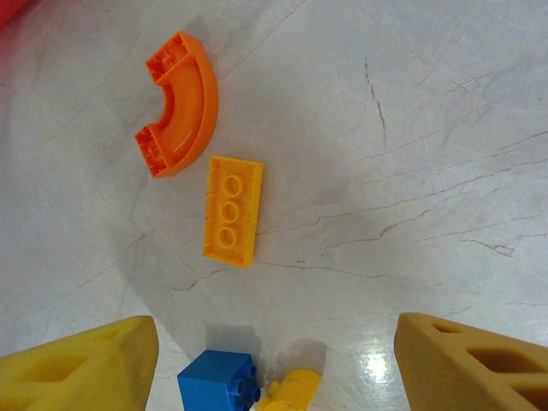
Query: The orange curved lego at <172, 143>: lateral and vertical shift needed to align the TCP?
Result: left by 64 mm, up by 15 mm
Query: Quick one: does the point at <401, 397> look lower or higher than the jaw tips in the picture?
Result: lower
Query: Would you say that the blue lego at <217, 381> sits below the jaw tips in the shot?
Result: yes
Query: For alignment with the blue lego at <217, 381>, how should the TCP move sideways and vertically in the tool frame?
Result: left by 33 mm, down by 111 mm
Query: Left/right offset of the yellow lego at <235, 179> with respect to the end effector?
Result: left by 23 mm
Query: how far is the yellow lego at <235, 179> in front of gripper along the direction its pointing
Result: 120 mm
